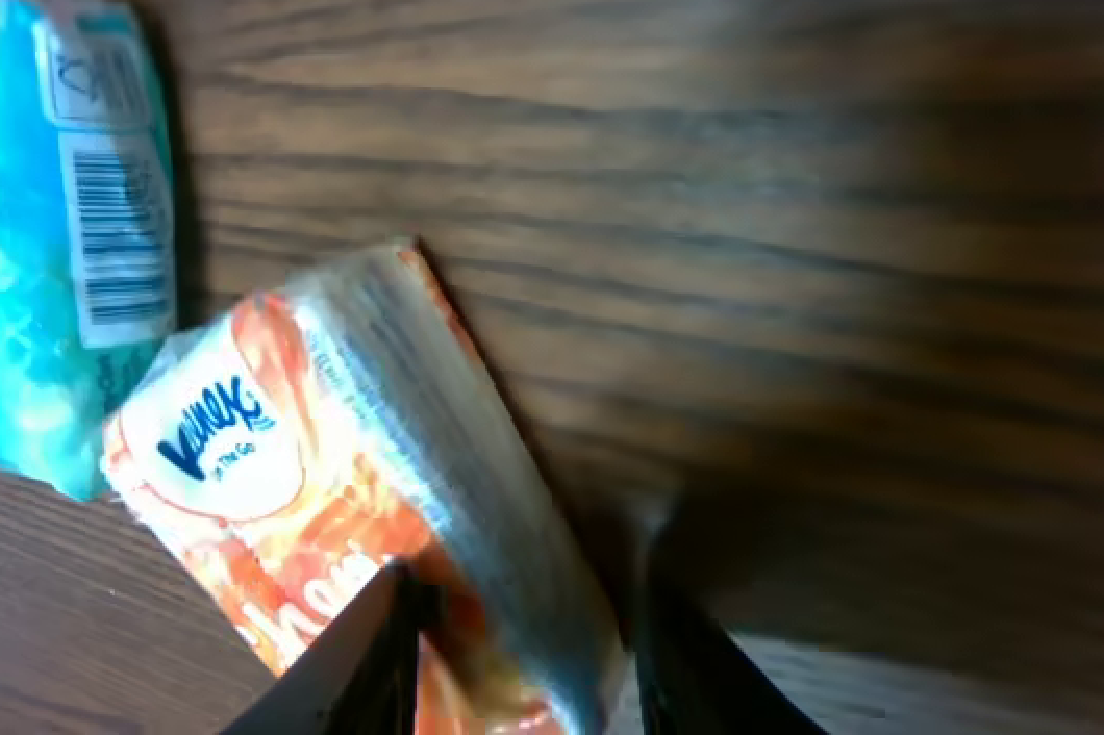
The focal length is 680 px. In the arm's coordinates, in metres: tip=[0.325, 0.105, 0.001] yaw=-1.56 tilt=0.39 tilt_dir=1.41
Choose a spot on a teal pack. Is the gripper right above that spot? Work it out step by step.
Teal pack: at (11, 215)
Spot straight below the gripper: (544, 605)
Error right in the image ≈ -0.071 m
Error up in the image ≈ 0.052 m
Image right, in the arm's axes = (cos(yaw), sin(yaw)) = (cos(-1.56), sin(-1.56)) = (0.011, -1.000)
Image up, in the arm's axes = (-sin(yaw), cos(yaw)) = (1.000, 0.011)
Move = error right × image right + error up × image up = -0.071 × (0.011, -1.000) + 0.052 × (1.000, 0.011) = (0.051, 0.072) m
Goal = tip + move = (0.325, 0.105) + (0.051, 0.072) = (0.376, 0.177) m
Length of the move = √(0.051² + 0.072²) = 0.088 m
Lined up (within 0.02 m)? 0.088 ≥ 0.02, so no
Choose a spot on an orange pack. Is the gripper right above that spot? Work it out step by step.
Orange pack: at (334, 496)
Spot straight below the gripper: (544, 605)
Error right in the image ≈ -0.028 m
Error up in the image ≈ 0.015 m
Image right, in the arm's axes = (cos(yaw), sin(yaw)) = (cos(-1.56), sin(-1.56)) = (0.011, -1.000)
Image up, in the arm's axes = (-sin(yaw), cos(yaw)) = (1.000, 0.011)
Move = error right × image right + error up × image up = -0.028 × (0.011, -1.000) + 0.015 × (1.000, 0.011) = (0.015, 0.028) m
Goal = tip + move = (0.325, 0.105) + (0.015, 0.028) = (0.340, 0.133) m
Length of the move = √(0.015² + 0.028²) = 0.032 m
Lined up (within 0.02 m)? 0.032 ≥ 0.02, so no
